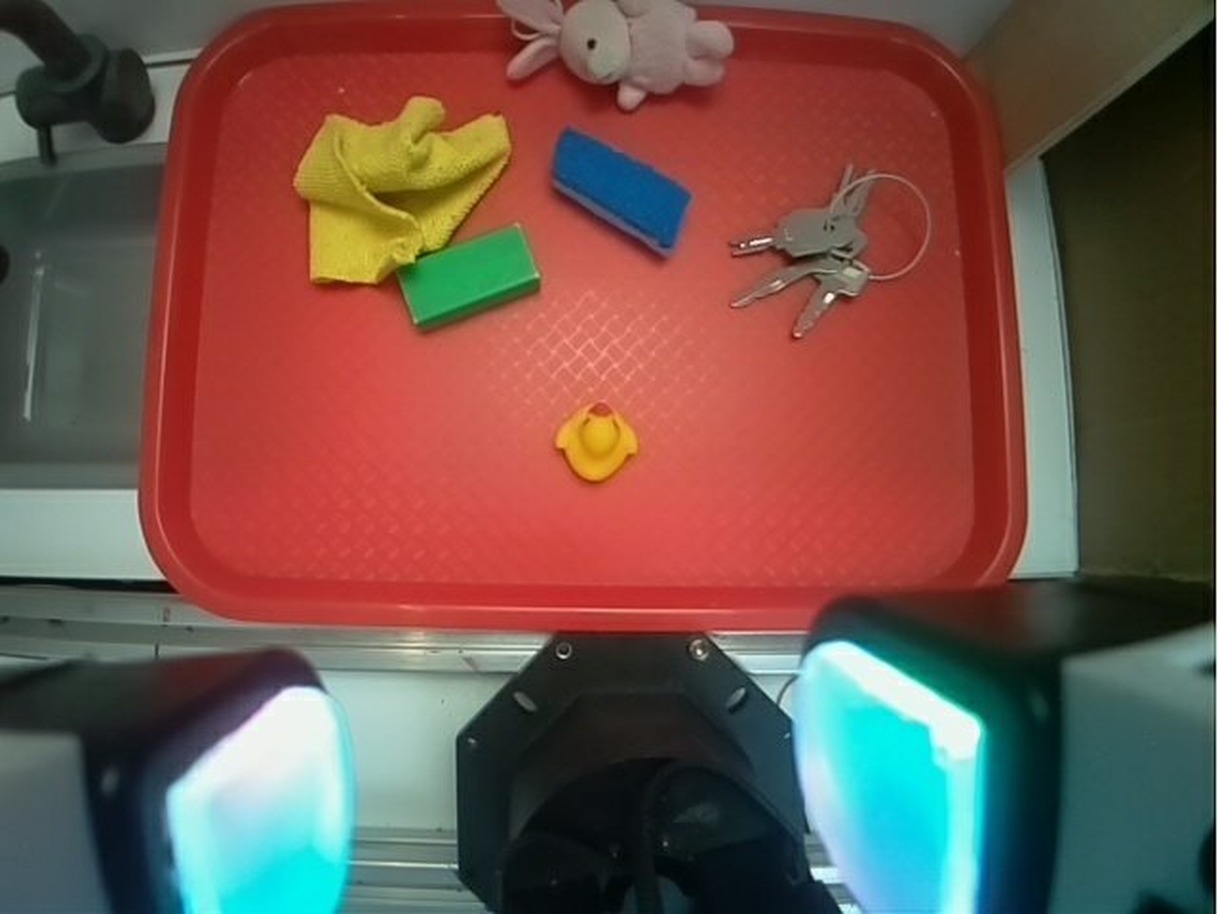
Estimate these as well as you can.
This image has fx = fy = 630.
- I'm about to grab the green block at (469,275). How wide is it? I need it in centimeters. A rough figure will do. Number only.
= 3
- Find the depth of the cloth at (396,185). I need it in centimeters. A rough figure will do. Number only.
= 26
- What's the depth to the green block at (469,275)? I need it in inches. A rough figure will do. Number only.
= 11
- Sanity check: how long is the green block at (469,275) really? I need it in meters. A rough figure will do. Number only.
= 0.06
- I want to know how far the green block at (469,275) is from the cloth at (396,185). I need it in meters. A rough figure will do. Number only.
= 0.05
